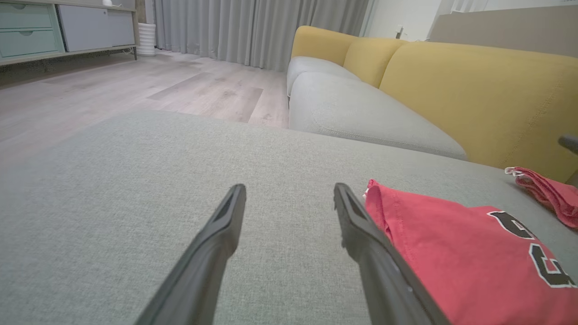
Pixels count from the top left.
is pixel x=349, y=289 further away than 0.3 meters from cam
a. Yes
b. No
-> b.
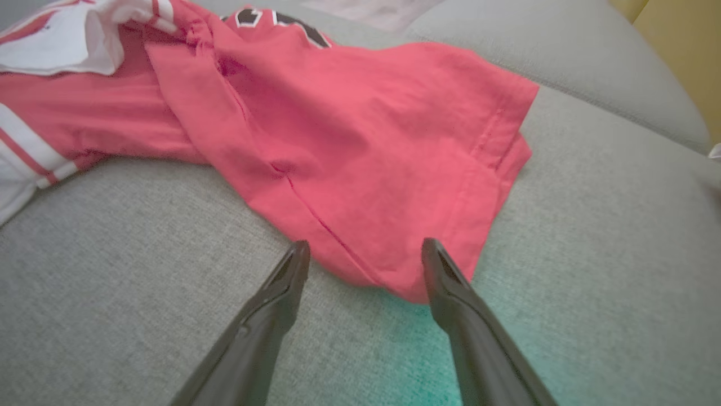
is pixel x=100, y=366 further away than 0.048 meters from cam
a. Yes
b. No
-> a.
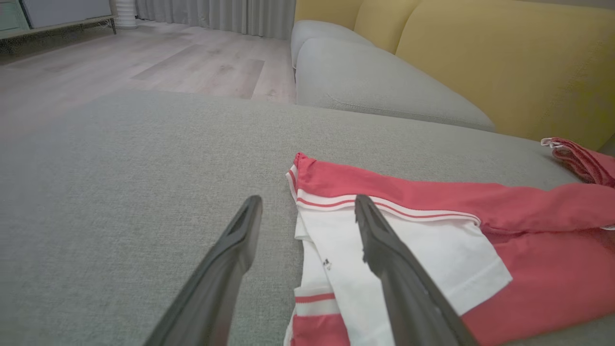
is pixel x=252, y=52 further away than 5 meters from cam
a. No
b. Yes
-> a.
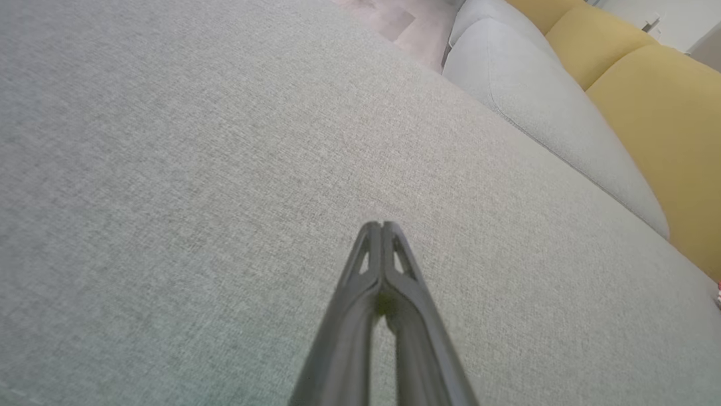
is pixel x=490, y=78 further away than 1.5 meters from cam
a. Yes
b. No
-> b.
